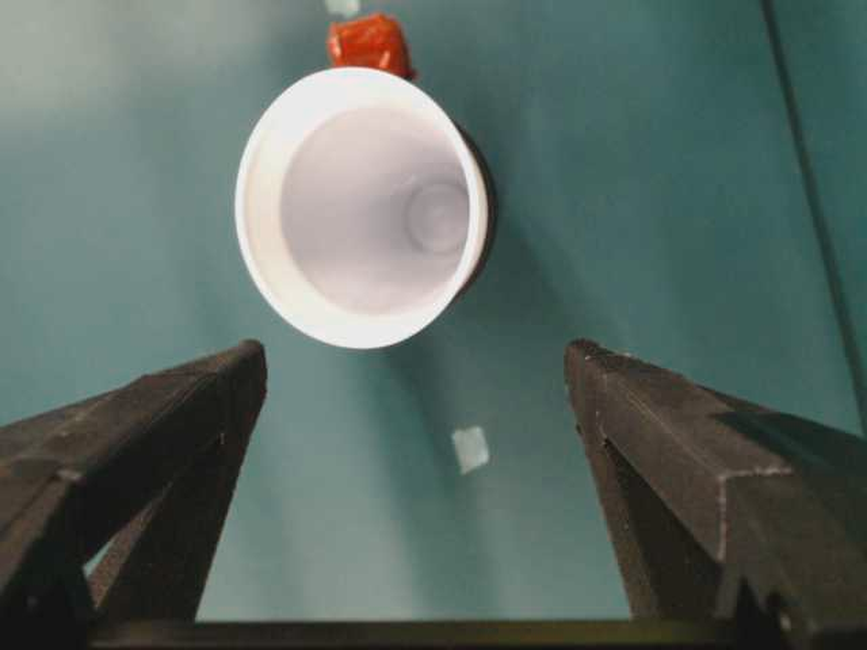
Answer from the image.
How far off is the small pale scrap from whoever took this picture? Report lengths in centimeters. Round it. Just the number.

34

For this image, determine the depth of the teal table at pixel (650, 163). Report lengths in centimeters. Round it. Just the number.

33

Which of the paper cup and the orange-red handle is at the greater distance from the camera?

paper cup

